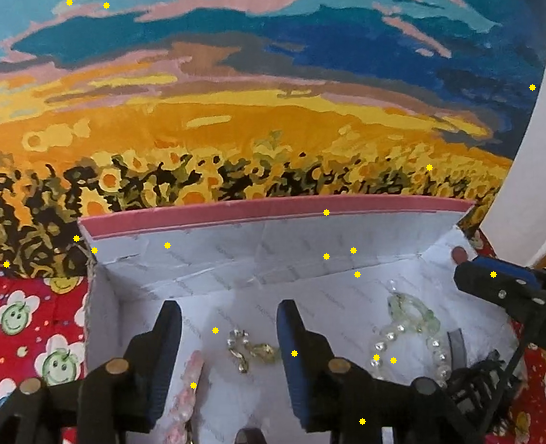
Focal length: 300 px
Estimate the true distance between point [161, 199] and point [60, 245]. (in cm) 8.2
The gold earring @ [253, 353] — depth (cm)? 17.5
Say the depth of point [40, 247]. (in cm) 15.8
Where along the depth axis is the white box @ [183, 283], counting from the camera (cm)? 18.7
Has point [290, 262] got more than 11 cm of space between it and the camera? Yes.
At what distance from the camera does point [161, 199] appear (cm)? 16.7
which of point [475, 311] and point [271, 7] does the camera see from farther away point [475, 311]
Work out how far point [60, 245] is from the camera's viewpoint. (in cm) 16.3
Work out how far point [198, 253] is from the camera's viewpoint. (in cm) 16.6
